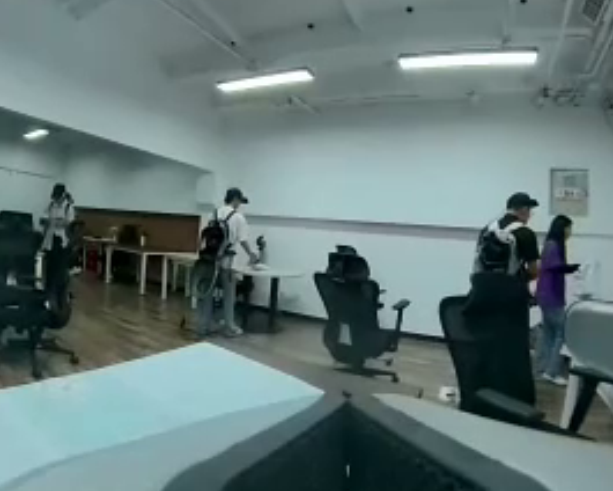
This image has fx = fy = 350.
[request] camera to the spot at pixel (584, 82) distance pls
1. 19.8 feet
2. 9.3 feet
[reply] 2. 9.3 feet
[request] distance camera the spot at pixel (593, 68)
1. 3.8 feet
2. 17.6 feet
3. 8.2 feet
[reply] 3. 8.2 feet
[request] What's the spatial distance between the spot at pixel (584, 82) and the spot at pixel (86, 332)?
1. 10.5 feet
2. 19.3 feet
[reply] 2. 19.3 feet
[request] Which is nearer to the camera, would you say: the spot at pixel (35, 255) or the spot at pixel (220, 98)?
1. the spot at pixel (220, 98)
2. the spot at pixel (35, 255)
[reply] 2. the spot at pixel (35, 255)
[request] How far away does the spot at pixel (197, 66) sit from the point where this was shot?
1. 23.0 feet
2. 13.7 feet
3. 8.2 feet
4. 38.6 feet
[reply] 2. 13.7 feet
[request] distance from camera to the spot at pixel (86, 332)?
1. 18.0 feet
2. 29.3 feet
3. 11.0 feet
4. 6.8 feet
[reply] 3. 11.0 feet
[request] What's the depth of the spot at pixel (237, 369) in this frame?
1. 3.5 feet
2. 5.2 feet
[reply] 1. 3.5 feet
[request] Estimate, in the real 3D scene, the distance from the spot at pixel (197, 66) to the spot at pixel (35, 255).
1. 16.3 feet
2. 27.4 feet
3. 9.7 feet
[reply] 3. 9.7 feet
